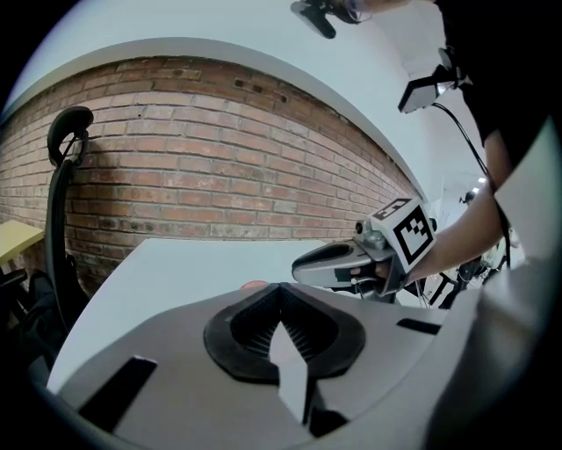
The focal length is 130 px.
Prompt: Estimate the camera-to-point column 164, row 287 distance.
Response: It's about 21.5 cm away.

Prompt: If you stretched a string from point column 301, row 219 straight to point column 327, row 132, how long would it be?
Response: Straight line: 47.6 cm.

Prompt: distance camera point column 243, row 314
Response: Approximately 6.7 cm.

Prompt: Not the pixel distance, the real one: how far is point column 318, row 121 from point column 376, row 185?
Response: I'd say 69.3 cm.

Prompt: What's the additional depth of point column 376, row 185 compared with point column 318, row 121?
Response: 34.3 cm behind.

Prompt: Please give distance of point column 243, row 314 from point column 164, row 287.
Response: 28.6 cm

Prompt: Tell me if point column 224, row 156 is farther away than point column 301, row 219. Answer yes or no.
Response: No.

